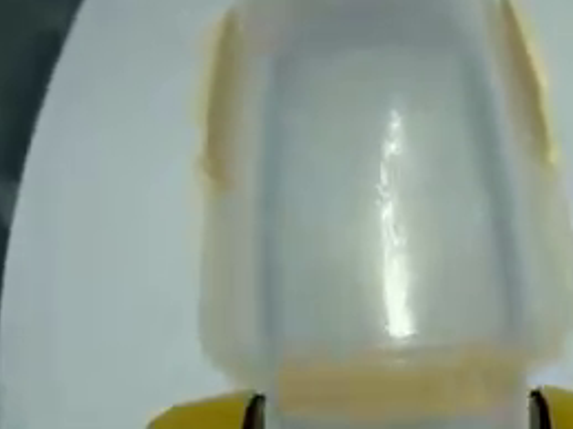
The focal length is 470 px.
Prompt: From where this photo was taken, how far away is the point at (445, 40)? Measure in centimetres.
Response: 23.5 cm.

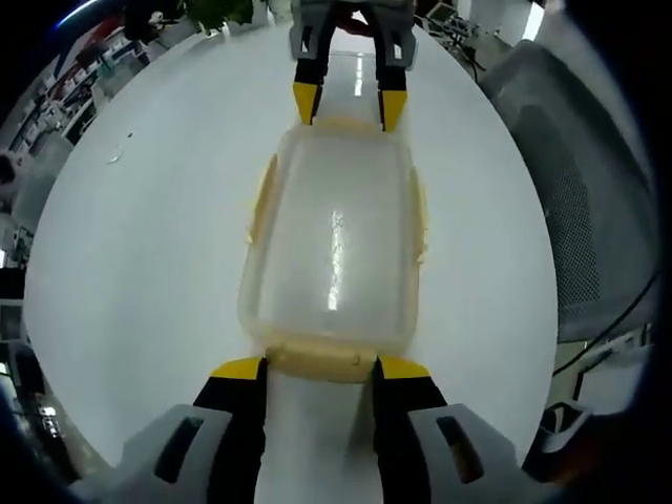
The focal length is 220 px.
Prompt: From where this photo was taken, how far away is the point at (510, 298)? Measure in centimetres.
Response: 12.9 cm.

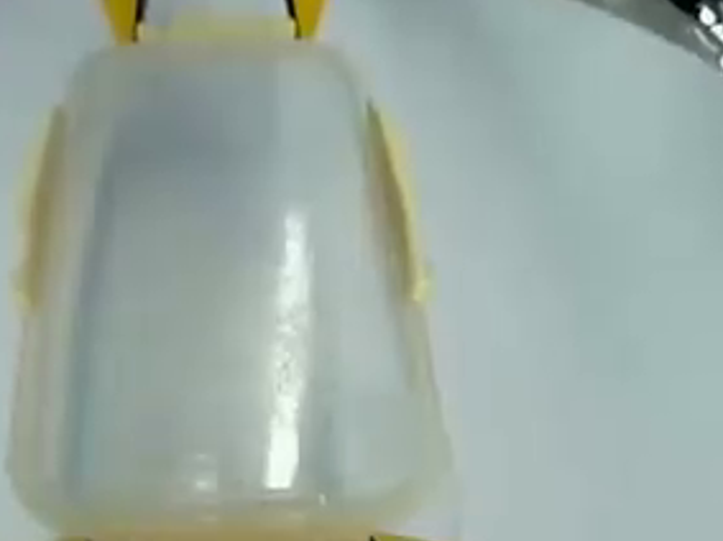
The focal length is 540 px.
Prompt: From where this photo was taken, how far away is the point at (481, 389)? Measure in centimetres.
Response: 25.9 cm.

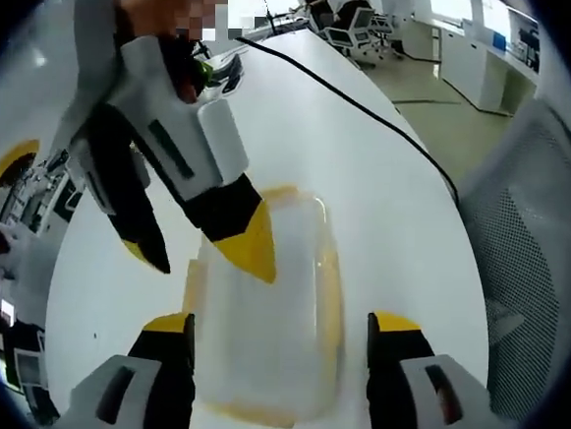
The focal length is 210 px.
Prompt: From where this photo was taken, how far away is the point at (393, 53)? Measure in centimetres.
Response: 228.6 cm.

